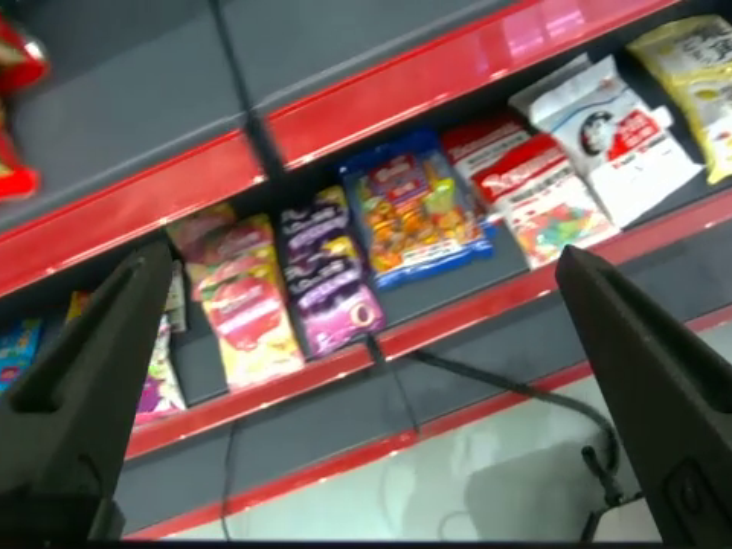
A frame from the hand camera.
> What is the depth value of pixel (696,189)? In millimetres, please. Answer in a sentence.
Pixel (696,189) appears at a camera distance of 691 millimetres.
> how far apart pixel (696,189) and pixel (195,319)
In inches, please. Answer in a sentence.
The direct distance between pixel (696,189) and pixel (195,319) works out to 28.4 inches.
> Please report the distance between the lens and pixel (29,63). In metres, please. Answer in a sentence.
Pixel (29,63) sits 0.423 metres from the camera.
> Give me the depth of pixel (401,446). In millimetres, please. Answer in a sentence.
Pixel (401,446) has a depth from the camera of 1018 millimetres.
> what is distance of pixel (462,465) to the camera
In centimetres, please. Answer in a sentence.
The estimated depth of pixel (462,465) from the camera is 104.4 centimetres.
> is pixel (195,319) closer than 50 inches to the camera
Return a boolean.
True
